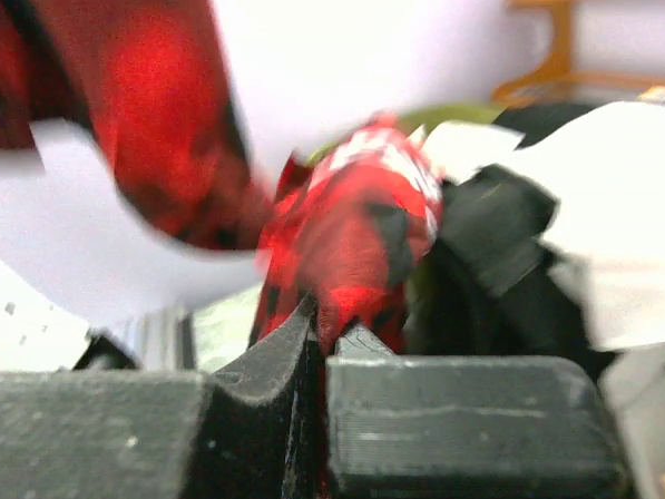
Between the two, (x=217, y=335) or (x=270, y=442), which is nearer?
(x=270, y=442)

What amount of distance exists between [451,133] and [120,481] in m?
0.679

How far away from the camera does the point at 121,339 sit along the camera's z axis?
661 mm

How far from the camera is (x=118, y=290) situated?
2.210ft

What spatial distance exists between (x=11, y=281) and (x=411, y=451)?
16.13 inches

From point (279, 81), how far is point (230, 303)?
0.333 meters

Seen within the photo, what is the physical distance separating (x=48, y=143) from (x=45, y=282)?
20.3cm

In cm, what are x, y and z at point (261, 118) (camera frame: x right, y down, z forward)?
(-10.2, -18.9, 63.2)

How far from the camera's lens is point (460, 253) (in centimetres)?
29.1

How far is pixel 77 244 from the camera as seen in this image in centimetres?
62.6

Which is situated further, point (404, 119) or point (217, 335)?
point (404, 119)

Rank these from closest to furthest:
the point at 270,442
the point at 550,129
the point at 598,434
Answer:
the point at 598,434 < the point at 270,442 < the point at 550,129

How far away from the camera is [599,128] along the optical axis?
0.400 m

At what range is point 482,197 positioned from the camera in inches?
12.05

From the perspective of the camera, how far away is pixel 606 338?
28.4 centimetres

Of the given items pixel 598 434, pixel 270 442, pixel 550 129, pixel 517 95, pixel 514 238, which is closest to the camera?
pixel 598 434

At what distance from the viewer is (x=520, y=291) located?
284 millimetres

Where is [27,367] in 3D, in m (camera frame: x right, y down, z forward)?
(-0.232, 0.089, 0.338)

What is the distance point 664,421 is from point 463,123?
18.78 inches

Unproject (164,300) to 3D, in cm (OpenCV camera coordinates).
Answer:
(-26.6, 8.0, 70.2)

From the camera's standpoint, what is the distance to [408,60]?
66.6 cm

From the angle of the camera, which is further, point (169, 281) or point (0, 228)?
point (169, 281)

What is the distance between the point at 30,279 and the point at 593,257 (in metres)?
0.690
